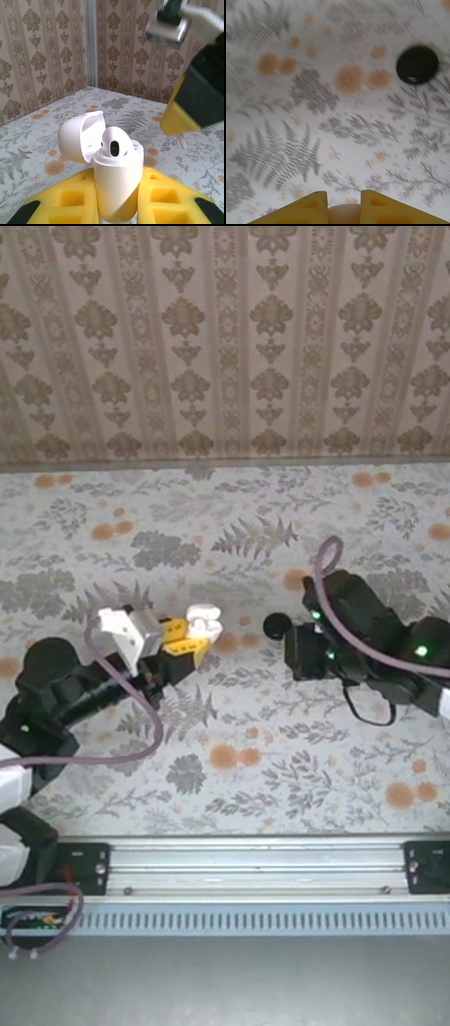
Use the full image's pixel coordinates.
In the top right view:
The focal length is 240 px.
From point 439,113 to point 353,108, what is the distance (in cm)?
10.5

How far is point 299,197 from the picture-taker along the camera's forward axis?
12.58 inches

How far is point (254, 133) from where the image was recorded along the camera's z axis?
0.371 meters

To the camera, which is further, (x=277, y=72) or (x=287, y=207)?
(x=277, y=72)

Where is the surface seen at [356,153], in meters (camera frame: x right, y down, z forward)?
(0.024, 0.052, 0.302)

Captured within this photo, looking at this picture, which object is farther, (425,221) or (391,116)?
(391,116)

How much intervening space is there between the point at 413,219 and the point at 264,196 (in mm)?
311

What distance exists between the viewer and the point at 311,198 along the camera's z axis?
0.276ft

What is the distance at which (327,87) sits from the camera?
0.339 metres

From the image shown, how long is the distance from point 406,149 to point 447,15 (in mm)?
173

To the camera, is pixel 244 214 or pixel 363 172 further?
pixel 244 214

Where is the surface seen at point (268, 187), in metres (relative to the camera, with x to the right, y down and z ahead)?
(-0.098, 0.107, 0.341)

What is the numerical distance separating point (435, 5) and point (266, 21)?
0.890 ft

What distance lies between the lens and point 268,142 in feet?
1.172

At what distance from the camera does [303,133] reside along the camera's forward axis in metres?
0.338

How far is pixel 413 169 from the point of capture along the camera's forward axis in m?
0.273

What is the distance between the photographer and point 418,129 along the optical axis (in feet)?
0.919
